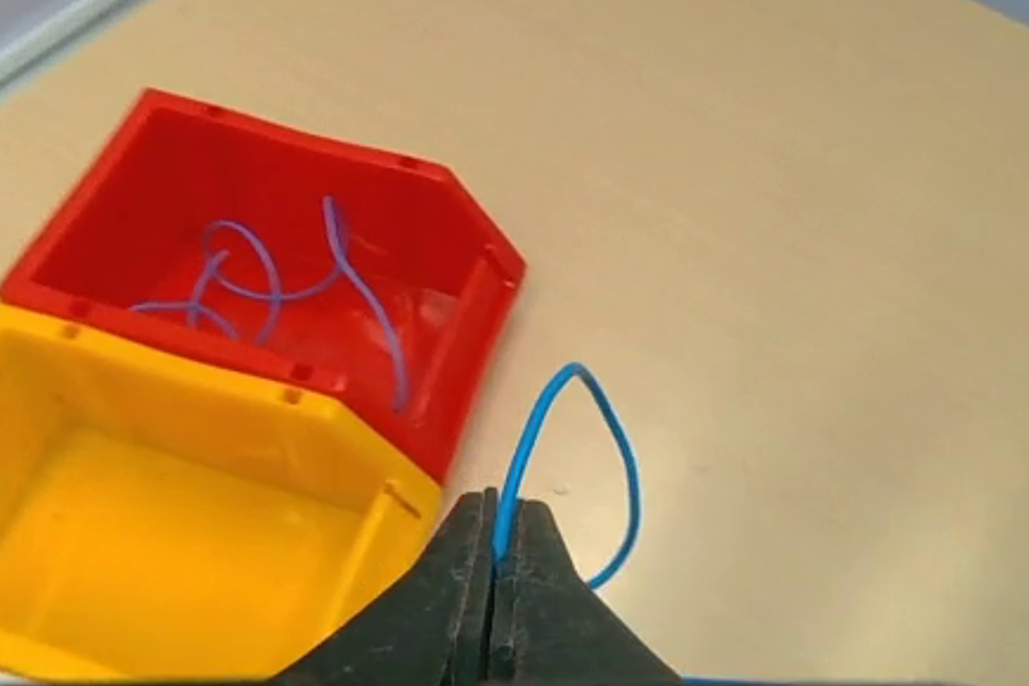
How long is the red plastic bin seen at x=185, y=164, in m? 0.180 m.
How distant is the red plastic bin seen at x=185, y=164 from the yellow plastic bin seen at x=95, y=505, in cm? 15.5 cm.
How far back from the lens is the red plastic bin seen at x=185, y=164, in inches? 16.3 in.
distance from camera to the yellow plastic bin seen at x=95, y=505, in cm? 38.9 cm.
